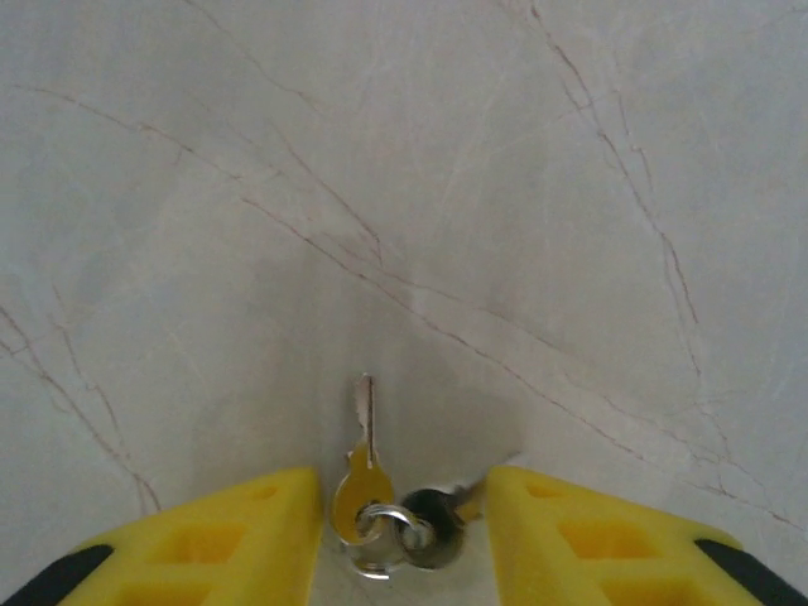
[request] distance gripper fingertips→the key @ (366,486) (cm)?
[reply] 0.7
